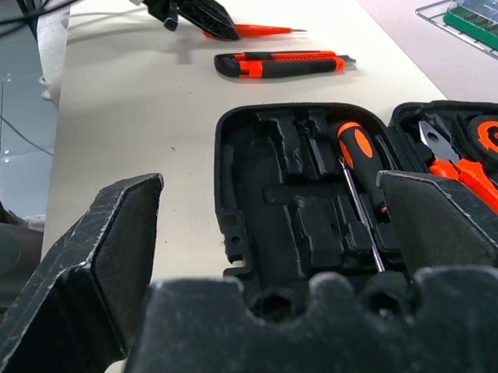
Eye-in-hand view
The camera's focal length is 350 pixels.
The span of the red tester screwdriver located at <288, 63> along its longest direction is 14 cm.
From the lens, the red tester screwdriver located at <288, 63> is about 36 cm away.
The estimated width of the red tester screwdriver located at <288, 63> is 3 cm.
